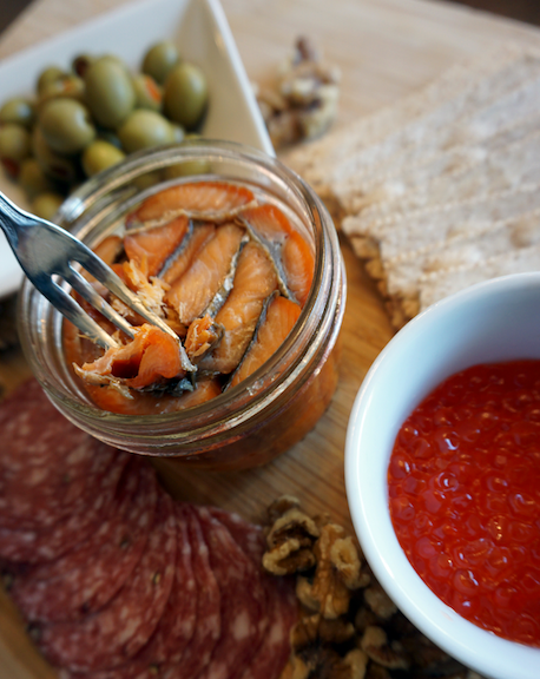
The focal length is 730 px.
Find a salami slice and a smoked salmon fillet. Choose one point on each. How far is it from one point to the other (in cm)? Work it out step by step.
Salami slice: at (123, 611), depth ≈ 20.5 cm
Smoked salmon fillet: at (242, 309), depth ≈ 18.4 cm
Offset in the image plane ≈ 9.0 cm
Depth offset = 20.5 - 18.4 = 2.1 cm
Straight-line distance = √(offset in the image plane² + depth offset²) = √(9.0² + 2.1²) = 9.2 cm
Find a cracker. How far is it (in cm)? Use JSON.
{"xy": [410, 116], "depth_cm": 24.5}
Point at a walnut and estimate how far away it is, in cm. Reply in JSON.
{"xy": [300, 97], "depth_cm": 25.6}
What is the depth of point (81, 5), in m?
0.320
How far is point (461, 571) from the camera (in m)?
0.162
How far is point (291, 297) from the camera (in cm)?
18.4
